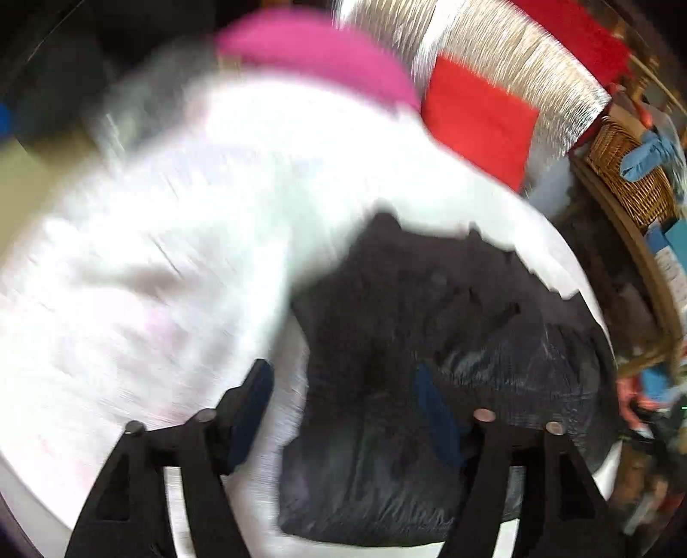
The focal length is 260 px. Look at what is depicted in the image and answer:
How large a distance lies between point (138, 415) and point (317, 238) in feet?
0.775

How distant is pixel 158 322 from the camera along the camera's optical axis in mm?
176

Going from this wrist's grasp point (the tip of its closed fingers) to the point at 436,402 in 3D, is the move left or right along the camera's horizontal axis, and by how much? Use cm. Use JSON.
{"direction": "right", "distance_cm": 3.3}

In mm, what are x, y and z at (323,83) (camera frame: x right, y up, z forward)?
(-32, 376, 357)

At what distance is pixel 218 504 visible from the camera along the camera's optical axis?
37 millimetres

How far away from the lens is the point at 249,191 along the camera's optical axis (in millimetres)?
281

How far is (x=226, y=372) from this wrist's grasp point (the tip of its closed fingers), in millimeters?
93

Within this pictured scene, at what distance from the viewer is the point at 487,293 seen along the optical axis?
0.882ft

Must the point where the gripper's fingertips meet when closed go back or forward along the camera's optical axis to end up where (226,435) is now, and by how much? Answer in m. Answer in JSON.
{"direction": "back", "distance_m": 0.069}

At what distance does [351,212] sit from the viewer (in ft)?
1.022

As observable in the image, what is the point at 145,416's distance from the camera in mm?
140

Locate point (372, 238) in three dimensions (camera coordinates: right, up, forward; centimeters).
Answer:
(3.2, 5.9, 27.0)

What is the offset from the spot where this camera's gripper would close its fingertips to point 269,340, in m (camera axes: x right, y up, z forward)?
(-0.054, 0.000, 0.061)

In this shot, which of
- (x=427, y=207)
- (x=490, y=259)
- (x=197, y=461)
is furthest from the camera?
(x=427, y=207)

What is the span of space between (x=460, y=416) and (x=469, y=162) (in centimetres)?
71.6

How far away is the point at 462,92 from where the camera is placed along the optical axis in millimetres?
545

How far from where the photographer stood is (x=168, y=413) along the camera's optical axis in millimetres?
146

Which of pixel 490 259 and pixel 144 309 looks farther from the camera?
pixel 490 259

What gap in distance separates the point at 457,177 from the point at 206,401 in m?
0.572

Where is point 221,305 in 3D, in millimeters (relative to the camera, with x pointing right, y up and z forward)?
(-97, -9, 197)

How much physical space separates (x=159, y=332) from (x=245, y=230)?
128 mm

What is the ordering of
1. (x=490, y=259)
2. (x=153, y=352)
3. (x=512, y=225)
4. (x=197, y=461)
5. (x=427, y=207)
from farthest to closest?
(x=512, y=225), (x=427, y=207), (x=490, y=259), (x=153, y=352), (x=197, y=461)

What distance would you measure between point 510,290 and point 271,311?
0.930 feet

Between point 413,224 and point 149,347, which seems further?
point 413,224

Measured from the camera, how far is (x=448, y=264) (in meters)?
0.276

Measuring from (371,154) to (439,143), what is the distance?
296 mm
